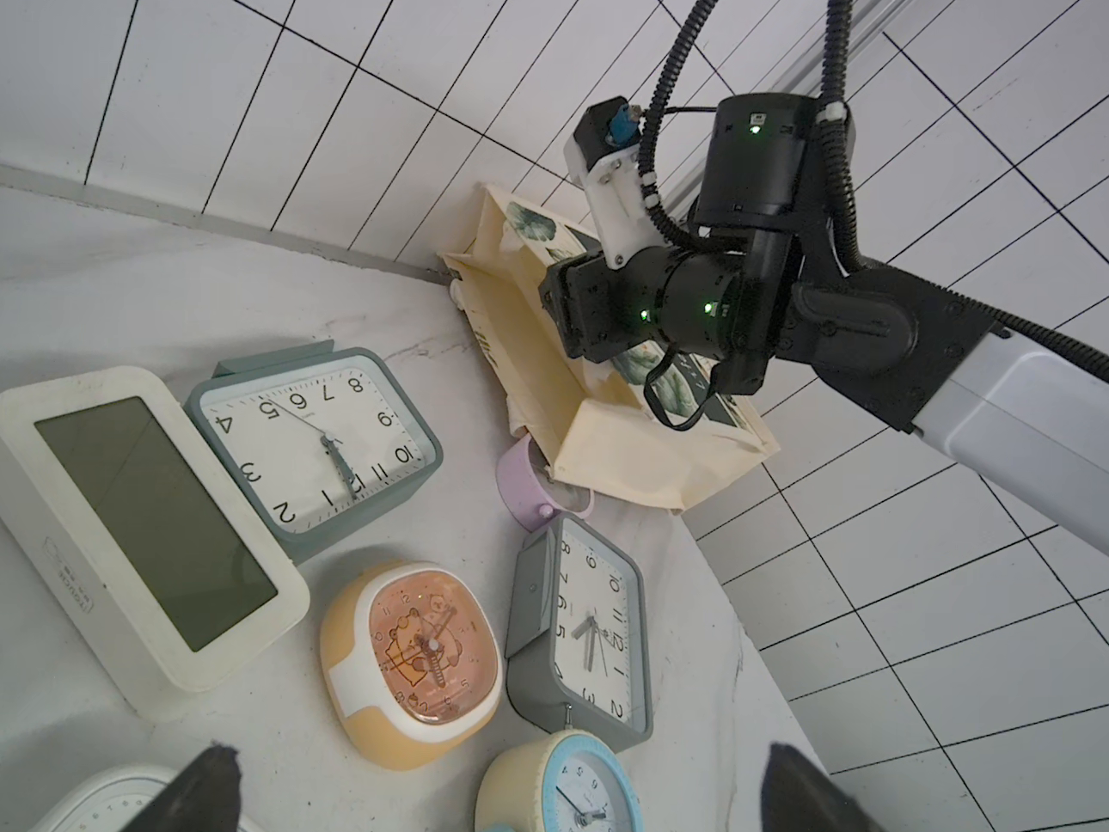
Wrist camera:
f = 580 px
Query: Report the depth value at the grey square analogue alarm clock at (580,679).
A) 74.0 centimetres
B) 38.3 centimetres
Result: B) 38.3 centimetres
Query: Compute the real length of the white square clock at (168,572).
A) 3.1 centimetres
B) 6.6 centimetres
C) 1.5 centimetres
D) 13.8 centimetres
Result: D) 13.8 centimetres
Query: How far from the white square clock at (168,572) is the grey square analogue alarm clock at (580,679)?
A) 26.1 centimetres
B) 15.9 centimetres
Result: A) 26.1 centimetres
